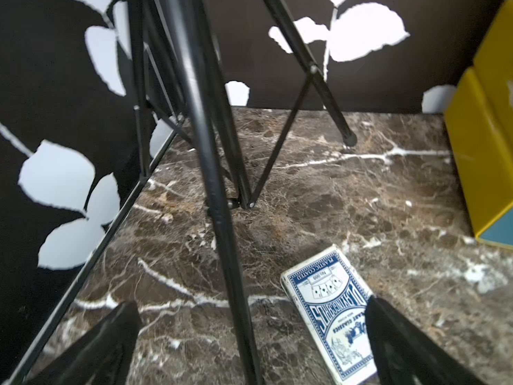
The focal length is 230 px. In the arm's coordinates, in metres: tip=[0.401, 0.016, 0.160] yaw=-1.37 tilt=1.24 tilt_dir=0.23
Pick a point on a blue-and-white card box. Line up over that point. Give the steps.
Blue-and-white card box: pixel (328, 310)
Where the gripper would land: (260, 353)
Gap right in the picture ≈ 0.059 m
Gap up in the picture ≈ 0.031 m
Picture right, in the arm's axes = (cos(yaw), sin(yaw)) = (cos(-1.37), sin(-1.37)) = (0.199, -0.980)
Picture up, in the arm's axes = (-sin(yaw), cos(yaw)) = (0.980, 0.199)
Move = gap right * picture right + gap up * picture up = 0.059 * (0.199, -0.980) + 0.031 * (0.980, 0.199) = (0.042, -0.052) m
New position = tip + move = (0.401, 0.016) + (0.042, -0.052) = (0.443, -0.036) m
Distance to move = sqrt(0.042^2 + (-0.052)^2) = 0.067 m
Already lined up (within 0.02 m)? 0.067 >= 0.02, so no
